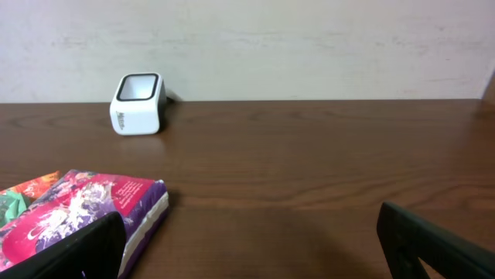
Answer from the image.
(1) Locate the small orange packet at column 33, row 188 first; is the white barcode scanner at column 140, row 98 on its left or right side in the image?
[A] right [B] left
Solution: [A]
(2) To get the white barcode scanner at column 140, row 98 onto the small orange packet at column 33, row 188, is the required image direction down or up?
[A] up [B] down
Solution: [B]
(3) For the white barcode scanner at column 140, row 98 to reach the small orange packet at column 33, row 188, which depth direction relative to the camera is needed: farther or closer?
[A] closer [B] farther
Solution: [A]
